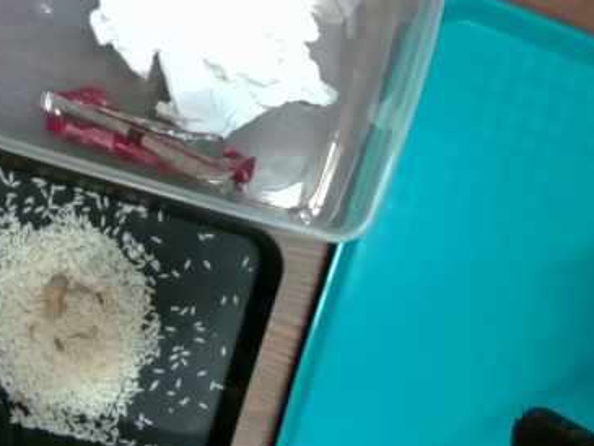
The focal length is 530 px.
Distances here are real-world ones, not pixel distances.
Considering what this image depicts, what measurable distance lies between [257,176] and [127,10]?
129 millimetres

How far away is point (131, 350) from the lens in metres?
0.352

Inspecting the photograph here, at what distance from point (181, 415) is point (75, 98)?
0.731 feet

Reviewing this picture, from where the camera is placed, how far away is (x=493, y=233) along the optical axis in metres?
0.397

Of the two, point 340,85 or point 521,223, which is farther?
point 521,223

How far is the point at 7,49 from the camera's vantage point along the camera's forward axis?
1.077 feet

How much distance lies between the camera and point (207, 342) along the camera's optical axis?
36.3 centimetres

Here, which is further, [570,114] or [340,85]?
[570,114]

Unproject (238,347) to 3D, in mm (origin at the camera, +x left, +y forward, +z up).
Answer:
(41, 367, -87)

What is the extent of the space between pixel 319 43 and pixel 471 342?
242 mm

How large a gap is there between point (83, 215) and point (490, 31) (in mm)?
312

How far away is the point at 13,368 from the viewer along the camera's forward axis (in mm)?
339

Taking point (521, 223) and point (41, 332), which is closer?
point (41, 332)

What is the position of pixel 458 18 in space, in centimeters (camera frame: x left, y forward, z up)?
(-11.2, 38.3, 14.3)

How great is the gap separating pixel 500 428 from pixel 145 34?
37.5 cm

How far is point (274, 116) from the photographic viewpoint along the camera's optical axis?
1.178 ft

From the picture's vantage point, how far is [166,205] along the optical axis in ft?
1.159

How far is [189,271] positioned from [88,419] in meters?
0.124

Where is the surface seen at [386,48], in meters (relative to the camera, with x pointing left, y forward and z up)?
(-0.060, 0.369, 0.119)

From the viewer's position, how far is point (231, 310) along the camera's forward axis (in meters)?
0.365

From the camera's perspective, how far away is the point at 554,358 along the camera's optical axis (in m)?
0.411
